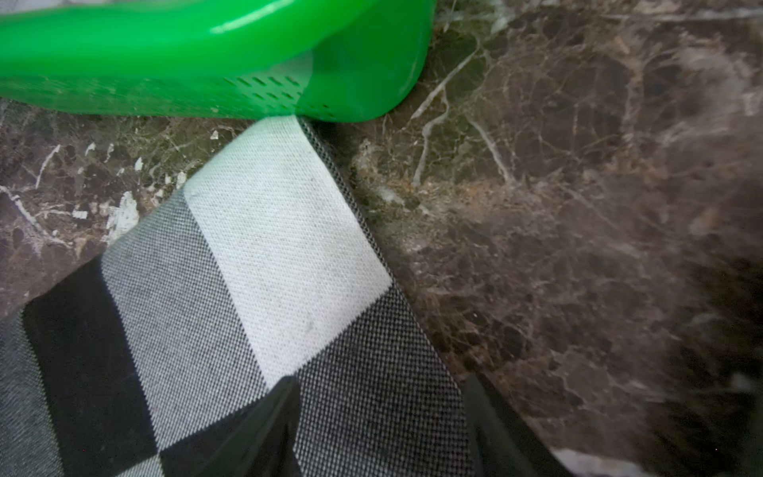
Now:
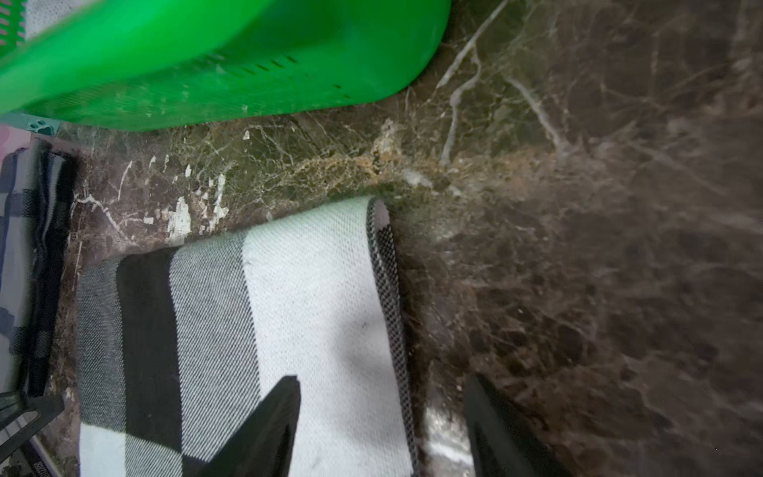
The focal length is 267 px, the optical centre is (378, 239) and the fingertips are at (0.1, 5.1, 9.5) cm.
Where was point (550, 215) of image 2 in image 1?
[500, 236]
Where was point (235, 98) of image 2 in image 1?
[215, 100]
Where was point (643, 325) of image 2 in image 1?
[565, 325]
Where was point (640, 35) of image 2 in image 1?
[566, 104]
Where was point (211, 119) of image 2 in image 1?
[173, 114]
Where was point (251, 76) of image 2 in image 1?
[244, 86]
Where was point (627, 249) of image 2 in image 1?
[555, 266]
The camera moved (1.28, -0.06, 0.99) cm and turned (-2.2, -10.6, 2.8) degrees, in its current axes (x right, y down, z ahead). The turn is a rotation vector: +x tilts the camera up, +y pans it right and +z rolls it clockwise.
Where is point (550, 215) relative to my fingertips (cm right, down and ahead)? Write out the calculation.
In image 1: (500, 236)
Lens distortion: small
With the camera's turn undone = (500, 236) rotated by (2.2, 10.6, -2.8) degrees = (566, 217)
Disparity in x = 566 - 550 = 16 px
Pixels from centre = 566 - 378 = 188 px
Depth = (focal length * move right - pixels from centre * move ahead) / disparity = (267 * 1.28 - 188 * 0.99) / 16 = (341.76 - 186.12) / 16 = 155.64 / 16 = 9.7 cm
Right of the camera = (x - centre x) * depth / focal length = (550 - 378) * 9.7 / 267 = 6.2 cm
Down from the camera = (y - centre y) * depth / focal length = (215 - 239) * 9.7 / 267 = -0.9 cm
From the fingertips = (right, down, depth) - fingertips = (6.2, -0.9, 9.7) - (0.1, 5.1, 9.5) = (6.1, -6.0, 0.2) cm
Between the fingers? no
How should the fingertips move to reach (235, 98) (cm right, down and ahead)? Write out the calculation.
In image 1: (215, 100)
Lens distortion: small
With the camera's turn undone = (215, 100) rotated by (2.2, 10.6, -2.8) degrees = (268, 106)
Disparity in x = 268 - 235 = 33 px
Pixels from centre = 268 - 378 = -110 px
Depth = (focal length * move right - pixels from centre * move ahead) / disparity = (267 * 1.28 - (-110) * 0.99) / 33 = (341.76 - (-108.9)) / 33 = 450.66 / 33 = 13.7 cm
Right of the camera: about -7.4 cm
Down from the camera: about -6.8 cm
From the fingertips = (right, down, depth) - fingertips = (-7.4, -6.8, 13.7) - (0.1, 5.1, 9.5) = (-7.5, -11.9, 4.2) cm
Between the fingers? no
